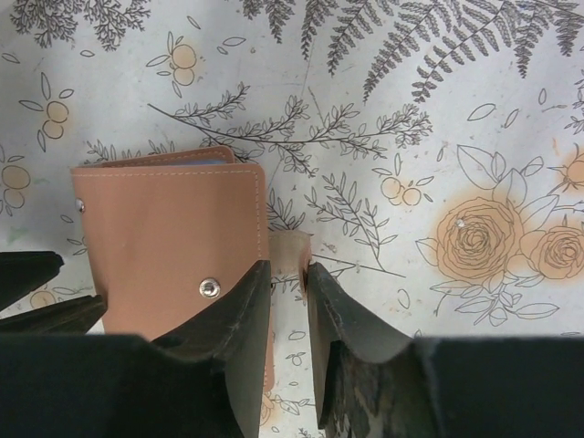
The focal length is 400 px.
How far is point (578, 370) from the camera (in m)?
0.032
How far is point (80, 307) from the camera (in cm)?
15.8
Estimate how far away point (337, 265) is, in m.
0.186
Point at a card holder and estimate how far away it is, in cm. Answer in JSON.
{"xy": [174, 216], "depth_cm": 16.2}
